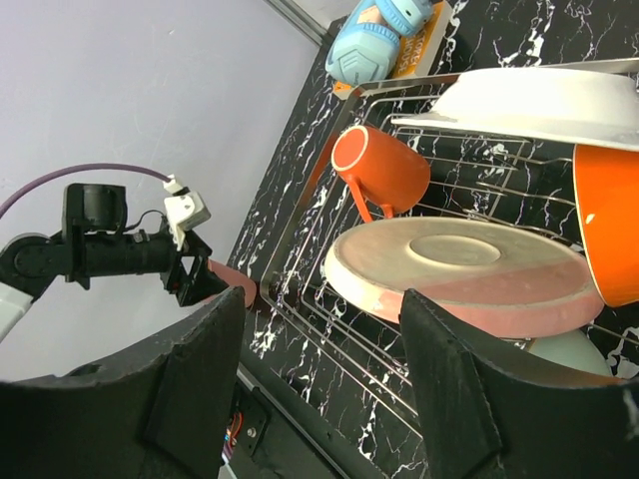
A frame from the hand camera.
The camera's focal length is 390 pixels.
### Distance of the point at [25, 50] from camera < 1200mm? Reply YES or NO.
YES

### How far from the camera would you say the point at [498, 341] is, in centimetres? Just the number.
9.2

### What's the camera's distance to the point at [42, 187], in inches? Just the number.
27.4

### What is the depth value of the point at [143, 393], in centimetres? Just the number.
6.3

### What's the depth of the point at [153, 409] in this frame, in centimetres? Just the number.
6.7

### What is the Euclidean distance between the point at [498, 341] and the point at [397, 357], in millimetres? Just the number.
385

